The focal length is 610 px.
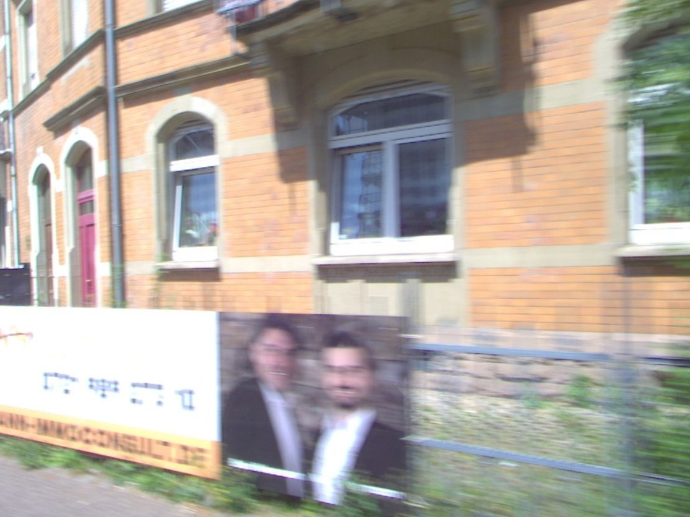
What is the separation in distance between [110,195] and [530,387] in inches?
258

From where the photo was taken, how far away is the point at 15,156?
13.2m

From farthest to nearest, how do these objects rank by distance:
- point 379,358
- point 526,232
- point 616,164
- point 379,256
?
1. point 379,256
2. point 526,232
3. point 616,164
4. point 379,358

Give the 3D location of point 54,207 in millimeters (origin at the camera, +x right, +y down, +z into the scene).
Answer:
(-5582, -952, 11330)

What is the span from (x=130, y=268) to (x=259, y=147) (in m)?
2.88

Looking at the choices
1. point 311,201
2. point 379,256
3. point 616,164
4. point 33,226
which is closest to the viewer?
point 616,164

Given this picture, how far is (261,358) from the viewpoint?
3.48 metres

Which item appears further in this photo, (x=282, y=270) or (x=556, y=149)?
(x=282, y=270)

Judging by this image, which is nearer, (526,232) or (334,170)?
(526,232)

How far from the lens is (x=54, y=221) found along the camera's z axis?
37.2ft

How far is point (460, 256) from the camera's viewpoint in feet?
21.5

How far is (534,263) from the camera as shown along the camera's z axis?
244 inches

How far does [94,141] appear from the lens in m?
9.44

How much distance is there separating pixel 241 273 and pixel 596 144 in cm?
442

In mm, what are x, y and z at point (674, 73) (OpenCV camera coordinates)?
(1222, -661, 2393)

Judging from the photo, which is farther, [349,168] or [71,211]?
[71,211]

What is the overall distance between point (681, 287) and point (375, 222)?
326cm

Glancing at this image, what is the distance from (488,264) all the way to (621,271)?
1.22 m

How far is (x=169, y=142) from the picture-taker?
8.86m

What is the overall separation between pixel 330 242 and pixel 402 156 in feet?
4.34

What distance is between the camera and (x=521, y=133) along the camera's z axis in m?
6.27

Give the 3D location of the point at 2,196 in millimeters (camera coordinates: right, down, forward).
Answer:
(-7879, -1376, 13470)

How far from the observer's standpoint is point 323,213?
7479mm
